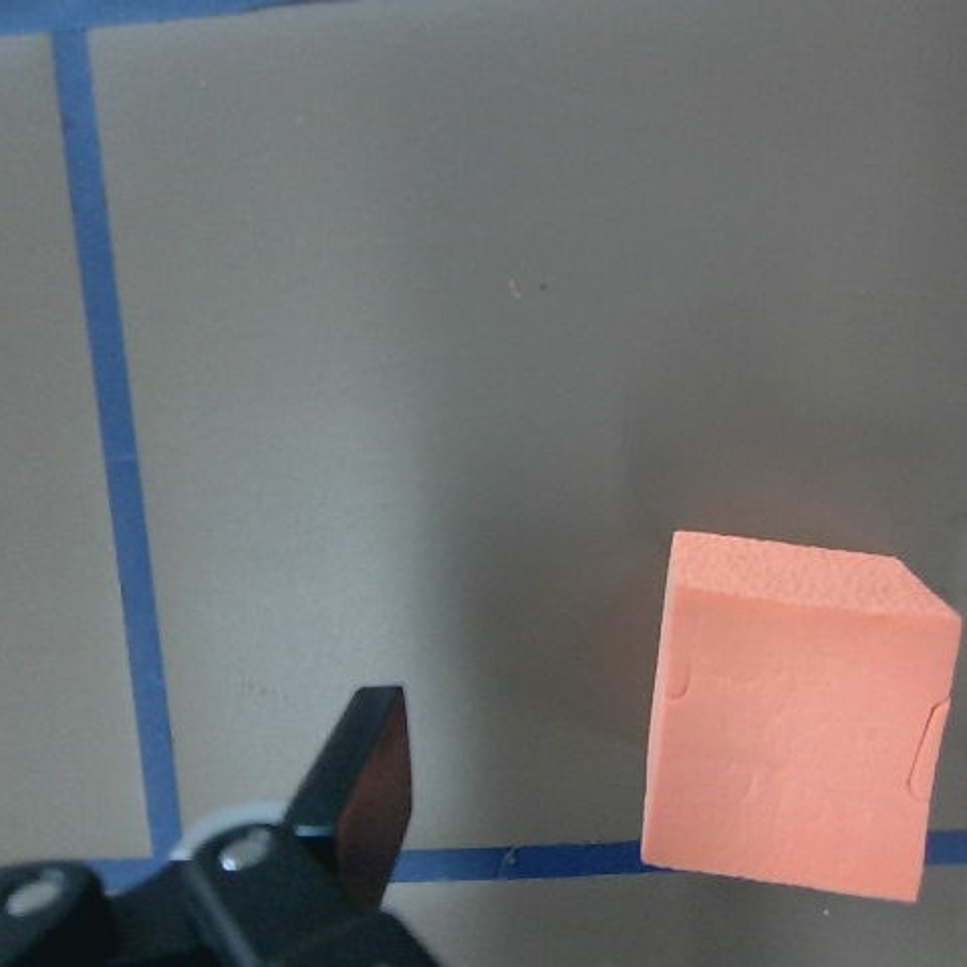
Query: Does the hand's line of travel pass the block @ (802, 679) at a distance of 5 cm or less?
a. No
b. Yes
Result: b.
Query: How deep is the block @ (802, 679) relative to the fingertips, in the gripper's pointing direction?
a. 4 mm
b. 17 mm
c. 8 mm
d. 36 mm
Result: d.
